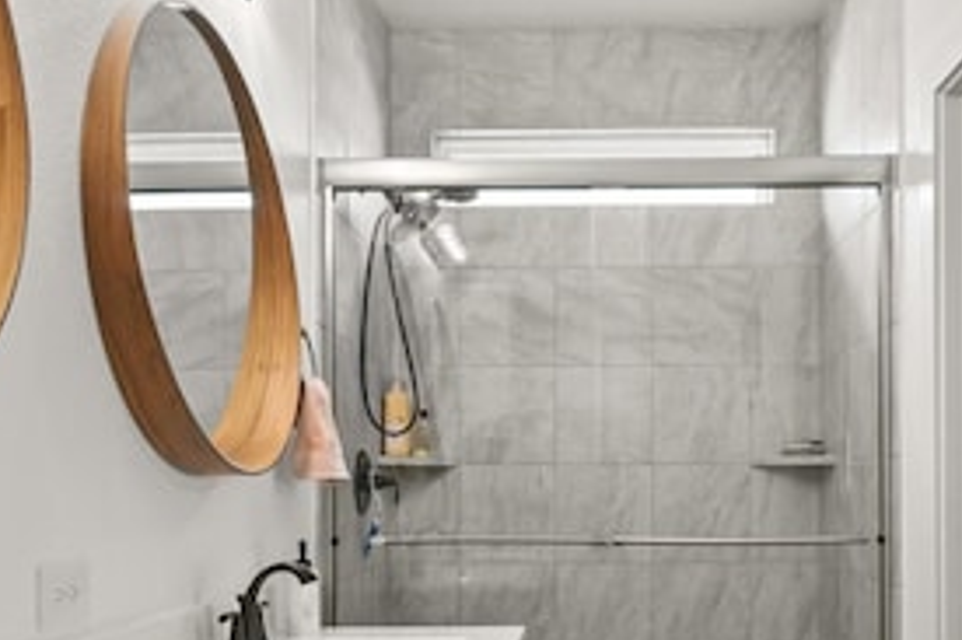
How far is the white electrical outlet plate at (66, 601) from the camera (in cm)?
152.1
